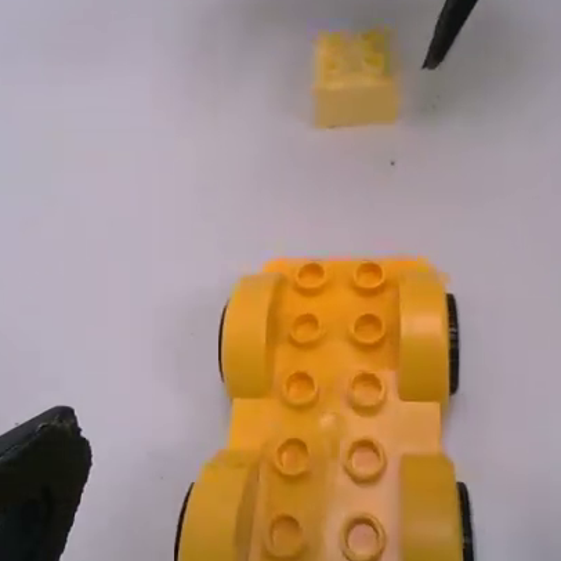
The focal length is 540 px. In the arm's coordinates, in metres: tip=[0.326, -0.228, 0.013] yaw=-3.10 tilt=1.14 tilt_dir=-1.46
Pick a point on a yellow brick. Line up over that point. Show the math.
Yellow brick: pixel (355, 79)
Spot straight below the gripper: (364, 484)
Error right in the image ≈ 0.002 m
Error up in the image ≈ 0.145 m
Image right, in the arm's axes = (cos(yaw), sin(yaw)) = (cos(-3.10), sin(-3.10)) = (-0.999, -0.042)
Image up, in the arm's axes = (-sin(yaw), cos(yaw)) = (0.042, -0.999)
Move = error right × image right + error up × image up = 0.002 × (-0.999, -0.042) + 0.145 × (0.042, -0.999) = (0.004, -0.145) m
Goal = tip + move = (0.326, -0.228) + (0.004, -0.145) = (0.330, -0.373) m
Distance to move = √(0.004² + (-0.145)²) = 0.145 m
Already lined up (within 0.02 m)? 0.145 ≥ 0.02, so no
